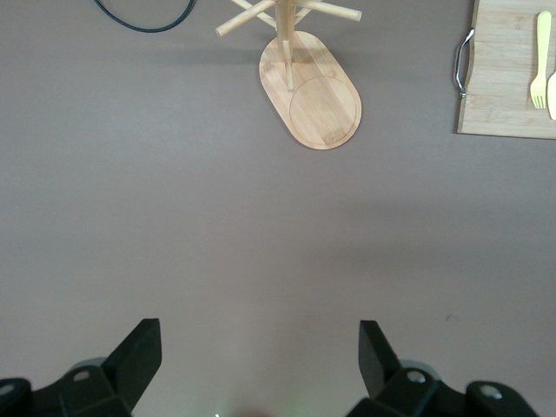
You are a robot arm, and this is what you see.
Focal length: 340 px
**Does the gap between the lens and the rack at pixel (308, 86) exceed 900 millimeters? Answer yes or no.**
no

**Quick sanity check: point (180, 23) more than 300 millimeters out from the camera? Answer yes or no.**
yes

**Give me the depth of point (78, 171). (Unit: millimetres)**
630

